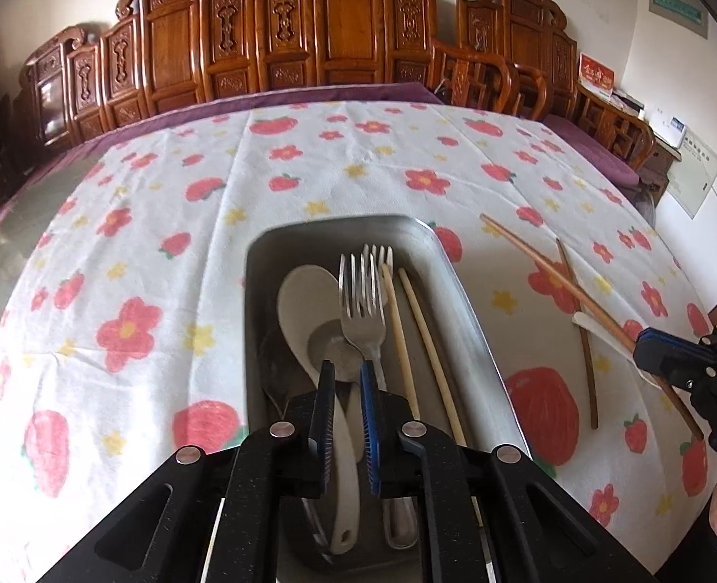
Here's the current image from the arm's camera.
Operator: Depth ordering question: the spot at 493,245 in front of the spot at 577,398 relative to the camera? Return a boolean.
Robot: False
Operator: the depth at the spot at 240,85 (centimeters)? No need to be exact. Reply in plain English.
Robot: About 91 cm.
Operator: How far back from the lens is the spot at 319,178 (centimeters)? No need to be exact. Reply in plain English.
Robot: Roughly 32 cm from the viewpoint.
Operator: Of the two, the spot at 486,254 and the spot at 439,50, which one is farther back? Reply in plain English.
Robot: That would be the spot at 439,50.
